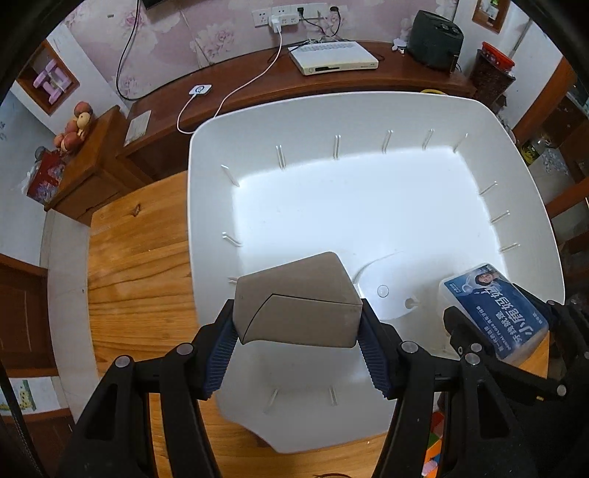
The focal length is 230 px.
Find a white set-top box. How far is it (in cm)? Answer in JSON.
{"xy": [333, 61], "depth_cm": 60.5}
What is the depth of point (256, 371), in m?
0.160
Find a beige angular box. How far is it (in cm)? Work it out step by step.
Location: (298, 305)
Endpoints: (235, 296), (361, 301)
Span in pixels = √((361 − 235)² + (301 − 296)²) = 126 px
Physical span ≈ 5.3 cm
Distance from the camera = focal length × physical span / span in pixels = 230 × 5.3 / 126 = 9.7 cm
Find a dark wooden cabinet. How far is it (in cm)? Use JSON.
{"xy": [368, 79], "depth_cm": 62.2}
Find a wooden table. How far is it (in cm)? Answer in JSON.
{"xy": [140, 265], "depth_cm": 20.7}
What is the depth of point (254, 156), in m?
0.195
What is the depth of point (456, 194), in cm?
20.0
